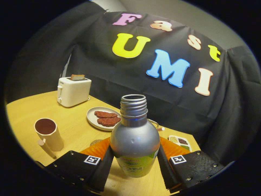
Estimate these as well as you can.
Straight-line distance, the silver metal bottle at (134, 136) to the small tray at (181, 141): 18.5 inches.
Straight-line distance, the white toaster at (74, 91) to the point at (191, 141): 31.4 inches.
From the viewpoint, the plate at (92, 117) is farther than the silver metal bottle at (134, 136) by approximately 12.9 inches.
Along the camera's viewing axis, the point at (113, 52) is 27.7 inches out.
